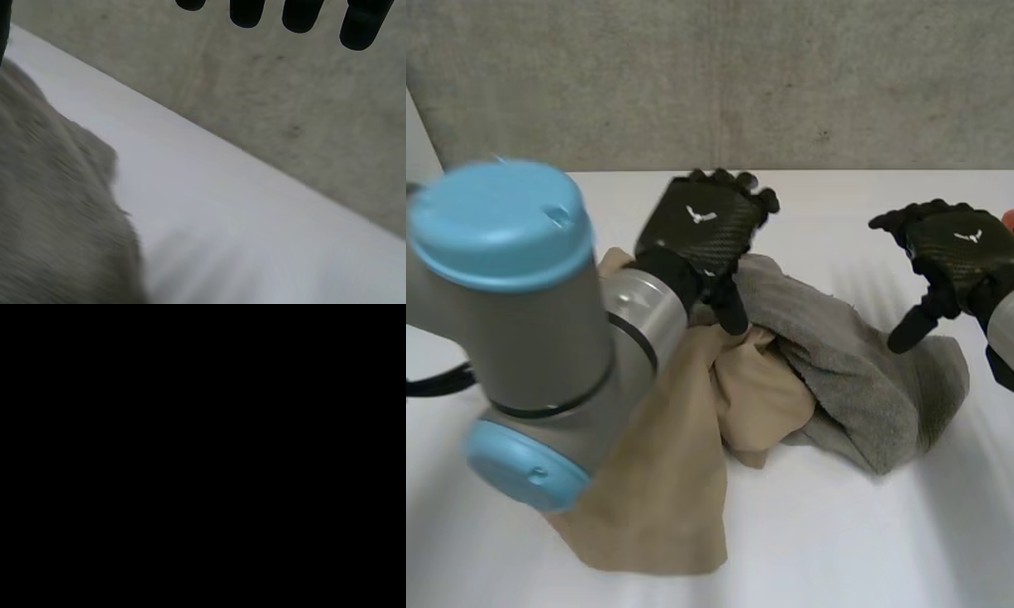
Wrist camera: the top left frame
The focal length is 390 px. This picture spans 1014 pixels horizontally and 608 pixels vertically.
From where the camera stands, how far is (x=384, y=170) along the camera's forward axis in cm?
62.9

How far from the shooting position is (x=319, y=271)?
42.2 centimetres

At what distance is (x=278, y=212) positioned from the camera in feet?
1.69

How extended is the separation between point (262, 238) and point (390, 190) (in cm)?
30.6

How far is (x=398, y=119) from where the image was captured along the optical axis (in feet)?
1.99

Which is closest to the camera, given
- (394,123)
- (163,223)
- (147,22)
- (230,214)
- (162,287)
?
(162,287)

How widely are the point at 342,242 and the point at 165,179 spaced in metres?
0.25

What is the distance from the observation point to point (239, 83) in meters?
0.69

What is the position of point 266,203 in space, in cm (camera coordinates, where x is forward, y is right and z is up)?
(52.6, 8.3, -6.8)

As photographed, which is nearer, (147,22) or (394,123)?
(394,123)

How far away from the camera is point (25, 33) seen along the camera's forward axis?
80.8cm

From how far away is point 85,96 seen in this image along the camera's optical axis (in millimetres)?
611

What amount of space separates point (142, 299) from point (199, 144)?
0.37 m

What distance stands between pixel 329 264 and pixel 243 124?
31.5cm

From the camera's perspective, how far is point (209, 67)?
0.70m

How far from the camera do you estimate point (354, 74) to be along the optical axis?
617 mm

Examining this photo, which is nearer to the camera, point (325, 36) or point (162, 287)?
point (162, 287)

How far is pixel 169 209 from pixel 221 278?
97 mm

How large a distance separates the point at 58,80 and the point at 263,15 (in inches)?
13.67

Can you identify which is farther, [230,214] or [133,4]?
[133,4]

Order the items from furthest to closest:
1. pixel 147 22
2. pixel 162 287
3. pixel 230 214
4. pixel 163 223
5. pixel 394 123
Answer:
pixel 147 22
pixel 394 123
pixel 230 214
pixel 163 223
pixel 162 287

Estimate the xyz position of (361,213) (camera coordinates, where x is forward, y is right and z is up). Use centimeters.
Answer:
(65.4, 25.8, -10.2)

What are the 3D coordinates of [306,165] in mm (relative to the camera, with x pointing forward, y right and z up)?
(672, 174, -23)
